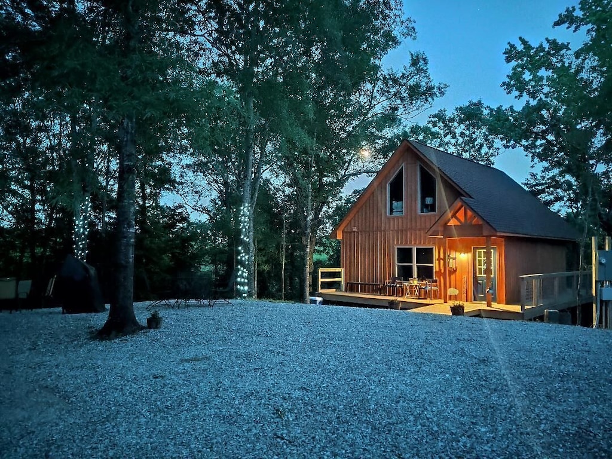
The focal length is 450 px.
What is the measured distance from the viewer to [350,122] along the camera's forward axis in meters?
23.0

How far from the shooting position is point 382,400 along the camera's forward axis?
14.4 ft

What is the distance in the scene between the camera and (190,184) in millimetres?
22906

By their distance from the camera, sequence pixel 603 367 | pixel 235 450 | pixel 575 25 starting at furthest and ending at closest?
pixel 575 25, pixel 603 367, pixel 235 450

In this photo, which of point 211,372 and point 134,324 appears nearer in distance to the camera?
point 211,372

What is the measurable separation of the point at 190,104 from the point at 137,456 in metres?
5.21

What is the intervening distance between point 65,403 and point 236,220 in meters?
16.4

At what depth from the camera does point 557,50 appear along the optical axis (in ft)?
60.3

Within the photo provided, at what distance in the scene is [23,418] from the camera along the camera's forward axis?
13.2 ft

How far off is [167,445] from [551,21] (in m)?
20.9

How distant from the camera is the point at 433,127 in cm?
2833

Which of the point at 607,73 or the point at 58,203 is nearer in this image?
the point at 607,73

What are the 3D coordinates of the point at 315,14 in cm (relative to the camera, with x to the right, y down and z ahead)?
(20, -458, 961)

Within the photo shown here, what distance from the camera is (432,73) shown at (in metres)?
23.2

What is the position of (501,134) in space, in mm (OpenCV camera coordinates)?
(10857, -5271, 25125)

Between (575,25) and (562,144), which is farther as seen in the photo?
(562,144)

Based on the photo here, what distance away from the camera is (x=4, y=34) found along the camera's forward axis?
7.30 metres

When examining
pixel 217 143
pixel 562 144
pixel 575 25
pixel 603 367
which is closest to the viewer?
pixel 603 367

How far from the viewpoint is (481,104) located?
27641 mm

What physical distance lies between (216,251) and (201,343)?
48.2 ft

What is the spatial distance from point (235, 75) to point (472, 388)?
8396 millimetres

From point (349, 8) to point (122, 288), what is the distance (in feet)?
38.1

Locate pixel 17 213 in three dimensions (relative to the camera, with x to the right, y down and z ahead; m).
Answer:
(-11.50, -0.63, 18.02)
